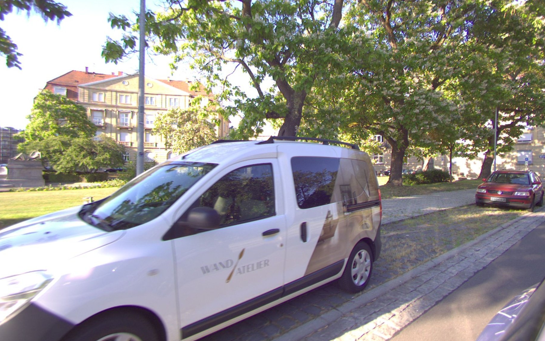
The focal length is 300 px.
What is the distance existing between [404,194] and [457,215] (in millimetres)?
5249

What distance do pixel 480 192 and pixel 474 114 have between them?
1259 cm

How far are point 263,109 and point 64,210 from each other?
33.4 ft

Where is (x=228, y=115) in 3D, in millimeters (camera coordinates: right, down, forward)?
(-2249, -2705, 15072)

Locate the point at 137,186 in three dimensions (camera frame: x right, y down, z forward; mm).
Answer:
(-1231, 144, 2698)

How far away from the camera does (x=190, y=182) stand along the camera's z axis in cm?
235

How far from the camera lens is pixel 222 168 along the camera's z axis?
250 cm

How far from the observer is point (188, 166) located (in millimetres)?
2635

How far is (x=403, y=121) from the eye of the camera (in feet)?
45.8

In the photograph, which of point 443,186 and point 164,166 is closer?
point 164,166

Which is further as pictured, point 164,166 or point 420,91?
point 420,91

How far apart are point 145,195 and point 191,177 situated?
17.3 inches

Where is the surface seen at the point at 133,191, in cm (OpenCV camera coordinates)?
(-122, 18, 259)

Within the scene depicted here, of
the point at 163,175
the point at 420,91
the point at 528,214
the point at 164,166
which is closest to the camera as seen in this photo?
the point at 163,175

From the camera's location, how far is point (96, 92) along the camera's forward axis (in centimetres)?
6329

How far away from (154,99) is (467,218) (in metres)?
68.8

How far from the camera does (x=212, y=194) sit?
3797 millimetres

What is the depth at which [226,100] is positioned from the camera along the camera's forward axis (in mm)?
13302

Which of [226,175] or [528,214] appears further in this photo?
[528,214]

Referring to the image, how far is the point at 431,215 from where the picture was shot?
897 centimetres

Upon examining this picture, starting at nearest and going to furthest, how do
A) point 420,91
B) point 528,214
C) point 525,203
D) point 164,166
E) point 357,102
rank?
point 164,166
point 528,214
point 525,203
point 420,91
point 357,102

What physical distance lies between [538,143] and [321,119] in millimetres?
52985

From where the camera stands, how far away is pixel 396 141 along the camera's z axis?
18346mm
